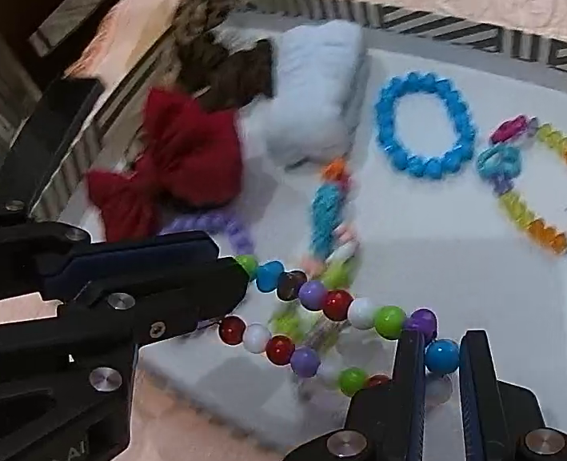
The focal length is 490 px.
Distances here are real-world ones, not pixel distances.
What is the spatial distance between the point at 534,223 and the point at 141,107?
0.845 ft

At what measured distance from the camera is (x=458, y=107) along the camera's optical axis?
239 mm

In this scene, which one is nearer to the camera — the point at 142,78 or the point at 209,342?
the point at 209,342

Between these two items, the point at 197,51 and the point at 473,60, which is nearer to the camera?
the point at 473,60

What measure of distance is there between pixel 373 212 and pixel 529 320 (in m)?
0.09

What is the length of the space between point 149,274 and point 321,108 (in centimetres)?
13.1

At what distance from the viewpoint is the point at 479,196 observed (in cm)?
22.0

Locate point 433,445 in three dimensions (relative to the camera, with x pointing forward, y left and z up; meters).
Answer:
(0.180, -0.056, -0.088)

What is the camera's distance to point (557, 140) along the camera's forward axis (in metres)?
0.21

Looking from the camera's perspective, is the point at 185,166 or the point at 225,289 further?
the point at 185,166

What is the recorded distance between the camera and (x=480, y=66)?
249 millimetres

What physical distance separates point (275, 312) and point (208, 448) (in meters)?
0.07

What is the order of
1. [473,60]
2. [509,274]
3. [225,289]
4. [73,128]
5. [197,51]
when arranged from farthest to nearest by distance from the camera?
[73,128] → [197,51] → [473,60] → [509,274] → [225,289]

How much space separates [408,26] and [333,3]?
0.05 m

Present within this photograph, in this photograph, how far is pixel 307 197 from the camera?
0.25 m

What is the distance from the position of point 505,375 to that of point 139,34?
369mm

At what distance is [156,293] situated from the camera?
137 mm

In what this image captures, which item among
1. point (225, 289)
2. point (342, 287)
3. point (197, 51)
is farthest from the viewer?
point (197, 51)

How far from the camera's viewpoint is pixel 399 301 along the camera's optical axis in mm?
213

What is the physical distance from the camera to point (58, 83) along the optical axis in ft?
1.29

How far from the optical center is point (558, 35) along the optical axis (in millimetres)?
231

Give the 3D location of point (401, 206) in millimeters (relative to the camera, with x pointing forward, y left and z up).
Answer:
(233, -57, 11)

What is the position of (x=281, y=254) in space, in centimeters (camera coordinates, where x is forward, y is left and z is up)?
(24.4, 0.1, -1.2)
